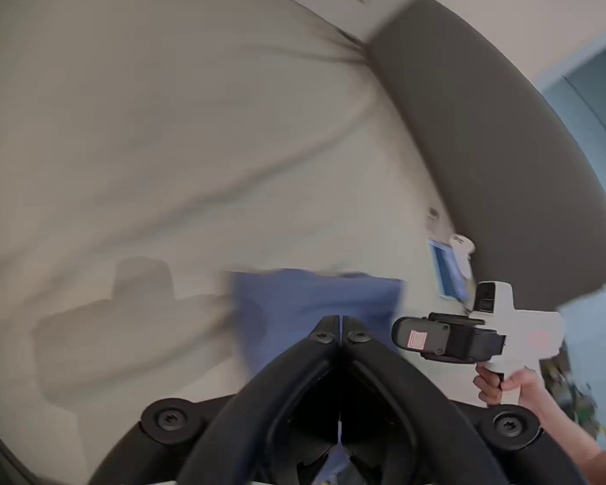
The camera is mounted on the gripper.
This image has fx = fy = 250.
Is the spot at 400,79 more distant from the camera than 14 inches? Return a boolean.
True

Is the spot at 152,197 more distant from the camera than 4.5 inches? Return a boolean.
True

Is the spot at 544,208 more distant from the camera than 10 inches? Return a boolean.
True

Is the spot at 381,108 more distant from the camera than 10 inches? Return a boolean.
True

